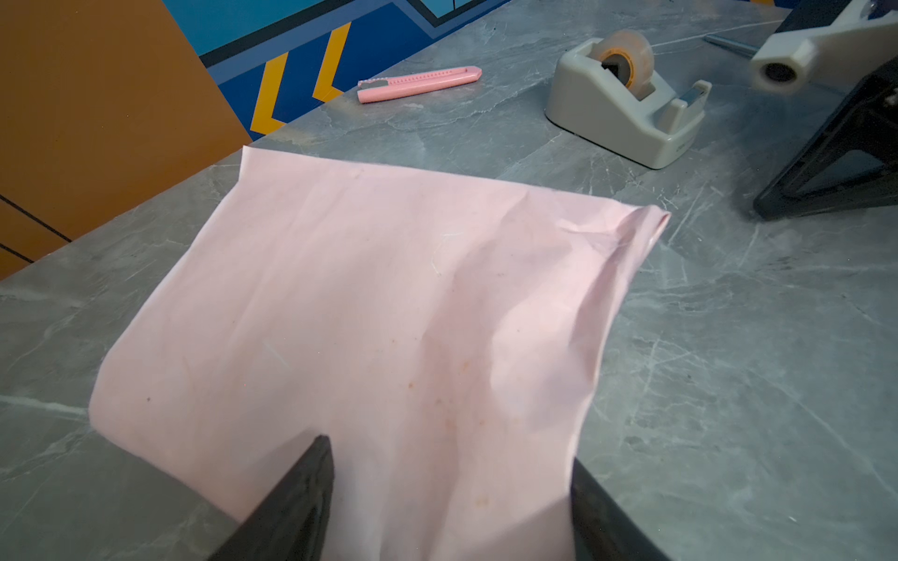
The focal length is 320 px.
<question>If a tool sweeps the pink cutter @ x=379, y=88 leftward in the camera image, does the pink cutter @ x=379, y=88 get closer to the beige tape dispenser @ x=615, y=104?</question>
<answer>no</answer>
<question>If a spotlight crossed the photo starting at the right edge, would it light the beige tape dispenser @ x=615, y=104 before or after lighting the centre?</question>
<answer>before</answer>
